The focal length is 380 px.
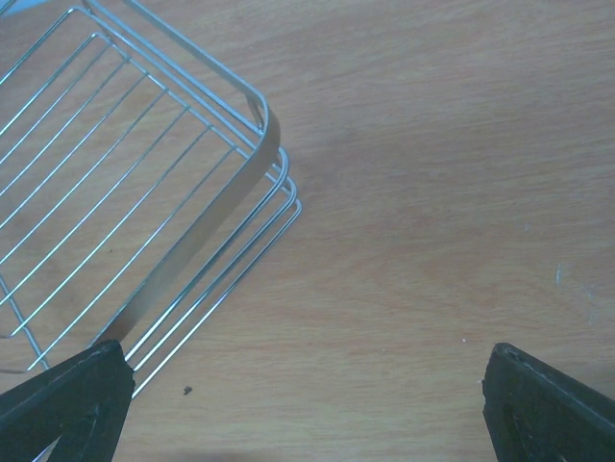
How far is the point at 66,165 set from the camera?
0.34 meters

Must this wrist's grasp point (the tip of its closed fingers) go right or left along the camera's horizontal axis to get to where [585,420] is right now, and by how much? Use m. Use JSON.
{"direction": "right", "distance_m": 0.045}

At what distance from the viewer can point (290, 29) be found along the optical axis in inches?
12.13

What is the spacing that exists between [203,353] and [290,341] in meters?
0.06

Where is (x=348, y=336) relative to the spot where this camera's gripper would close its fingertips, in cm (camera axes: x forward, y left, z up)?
(12.9, -2.5, -3.0)

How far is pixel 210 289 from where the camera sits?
260 mm

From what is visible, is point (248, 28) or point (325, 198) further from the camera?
point (248, 28)

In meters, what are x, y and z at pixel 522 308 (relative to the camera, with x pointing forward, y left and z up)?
(0.201, -0.117, -0.043)

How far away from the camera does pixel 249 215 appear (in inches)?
10.31

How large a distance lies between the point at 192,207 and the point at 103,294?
0.313 ft

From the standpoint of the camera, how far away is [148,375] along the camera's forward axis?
255 mm

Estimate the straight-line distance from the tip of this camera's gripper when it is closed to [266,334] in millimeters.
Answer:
150

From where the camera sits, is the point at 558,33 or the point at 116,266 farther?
the point at 116,266

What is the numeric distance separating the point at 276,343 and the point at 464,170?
0.16 meters

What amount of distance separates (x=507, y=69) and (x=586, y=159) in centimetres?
7.6

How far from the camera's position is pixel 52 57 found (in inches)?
15.65

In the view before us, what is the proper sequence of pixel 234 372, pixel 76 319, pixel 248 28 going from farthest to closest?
1. pixel 248 28
2. pixel 76 319
3. pixel 234 372

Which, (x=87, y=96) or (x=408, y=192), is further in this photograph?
(x=87, y=96)

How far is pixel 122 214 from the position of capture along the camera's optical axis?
30.4 centimetres

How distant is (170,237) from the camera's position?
0.929 feet

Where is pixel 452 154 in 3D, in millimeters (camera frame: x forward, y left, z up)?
(237, -93, 46)

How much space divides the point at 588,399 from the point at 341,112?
23.6 centimetres

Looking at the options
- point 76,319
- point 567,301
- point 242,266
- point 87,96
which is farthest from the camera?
point 87,96

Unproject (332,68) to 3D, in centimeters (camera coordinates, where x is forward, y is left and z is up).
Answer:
(28.4, -2.1, 12.0)

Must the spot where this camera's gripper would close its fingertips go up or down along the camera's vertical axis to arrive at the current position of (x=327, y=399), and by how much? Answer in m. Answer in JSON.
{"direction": "down", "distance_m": 0.065}

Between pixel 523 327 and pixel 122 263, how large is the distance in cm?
27.3

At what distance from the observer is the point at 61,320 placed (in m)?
0.29
